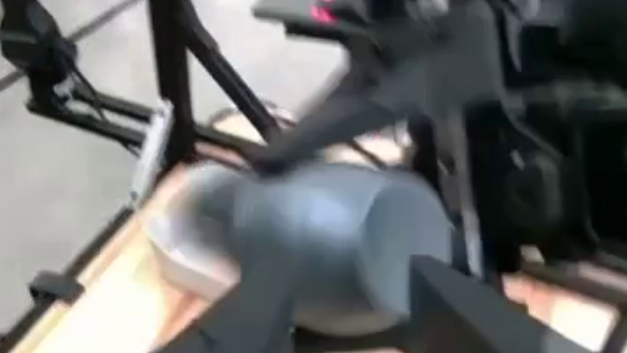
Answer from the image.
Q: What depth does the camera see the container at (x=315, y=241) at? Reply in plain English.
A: 5.0 inches or so.
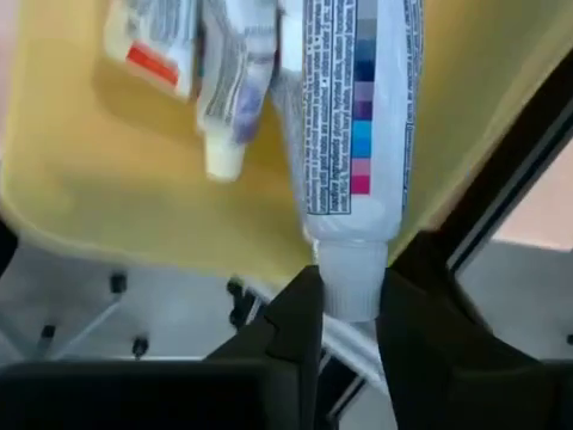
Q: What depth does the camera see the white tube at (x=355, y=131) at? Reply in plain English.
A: 3.2 inches or so.
